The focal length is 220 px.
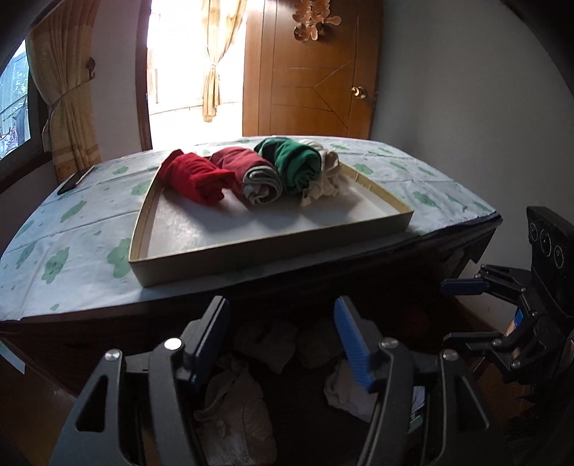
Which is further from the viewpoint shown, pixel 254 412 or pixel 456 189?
pixel 456 189

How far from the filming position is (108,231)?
0.696ft

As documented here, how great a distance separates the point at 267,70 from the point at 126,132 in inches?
36.37

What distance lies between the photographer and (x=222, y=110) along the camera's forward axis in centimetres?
248.2

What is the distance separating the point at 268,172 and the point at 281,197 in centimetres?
5.3

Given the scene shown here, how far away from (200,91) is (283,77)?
1.796m

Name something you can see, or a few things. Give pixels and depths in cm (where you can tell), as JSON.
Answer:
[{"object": "tray", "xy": [273, 247], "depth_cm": 18.3}, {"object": "tabletop", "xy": [72, 222]}]

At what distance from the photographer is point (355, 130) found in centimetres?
94.5

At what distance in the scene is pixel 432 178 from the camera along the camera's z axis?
0.478 meters

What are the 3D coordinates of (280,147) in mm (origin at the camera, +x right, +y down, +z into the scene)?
(-2, -123, 253)

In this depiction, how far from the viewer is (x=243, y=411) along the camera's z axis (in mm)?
193

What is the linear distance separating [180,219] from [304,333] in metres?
0.225

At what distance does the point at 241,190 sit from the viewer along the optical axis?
0.839ft

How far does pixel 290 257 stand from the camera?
19.7 cm

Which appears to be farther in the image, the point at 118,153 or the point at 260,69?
the point at 260,69

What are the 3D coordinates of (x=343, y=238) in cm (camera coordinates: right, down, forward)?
(6.0, -0.7, 20.6)

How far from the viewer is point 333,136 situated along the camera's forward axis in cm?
103.7

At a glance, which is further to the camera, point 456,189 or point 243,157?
point 456,189
